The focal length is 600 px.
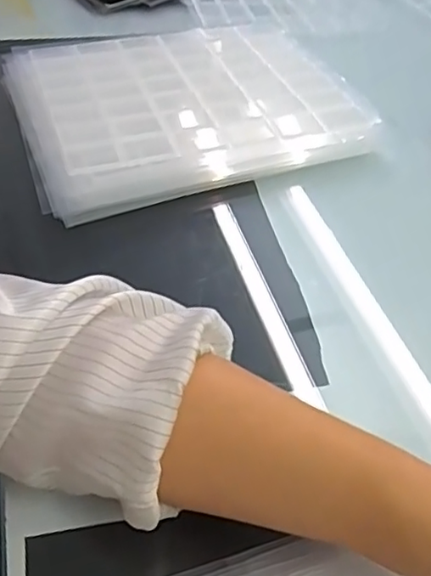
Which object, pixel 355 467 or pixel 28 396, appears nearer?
pixel 355 467

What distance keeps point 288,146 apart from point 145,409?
0.298m

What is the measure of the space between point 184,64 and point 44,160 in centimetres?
19.3

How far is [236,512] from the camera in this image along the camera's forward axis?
25.0 centimetres

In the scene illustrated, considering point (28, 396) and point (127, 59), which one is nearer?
point (28, 396)

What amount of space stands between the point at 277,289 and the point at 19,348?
1.123 ft

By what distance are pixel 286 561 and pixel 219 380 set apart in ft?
0.274

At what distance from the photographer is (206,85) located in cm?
54.5

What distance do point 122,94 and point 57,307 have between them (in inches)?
12.24

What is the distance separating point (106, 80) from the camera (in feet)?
1.727

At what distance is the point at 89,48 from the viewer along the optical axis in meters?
0.573

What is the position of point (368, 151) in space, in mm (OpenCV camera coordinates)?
(125, -113, 492)

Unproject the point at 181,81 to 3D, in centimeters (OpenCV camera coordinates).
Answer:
(-3.3, -19.0, 54.3)

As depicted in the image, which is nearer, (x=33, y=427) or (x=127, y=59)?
(x=33, y=427)

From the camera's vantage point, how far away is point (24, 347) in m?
0.245

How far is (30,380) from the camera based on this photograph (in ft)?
0.810

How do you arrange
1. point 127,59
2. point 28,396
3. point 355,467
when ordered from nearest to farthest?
point 355,467 → point 28,396 → point 127,59

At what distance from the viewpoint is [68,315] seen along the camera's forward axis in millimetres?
256

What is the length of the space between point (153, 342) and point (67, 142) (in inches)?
10.38

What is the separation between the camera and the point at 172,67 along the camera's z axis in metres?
0.557

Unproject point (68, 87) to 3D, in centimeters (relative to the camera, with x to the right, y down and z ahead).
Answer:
(-12.9, -17.6, 51.2)

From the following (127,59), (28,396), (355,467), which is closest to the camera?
(355,467)

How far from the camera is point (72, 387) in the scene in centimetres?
24.4
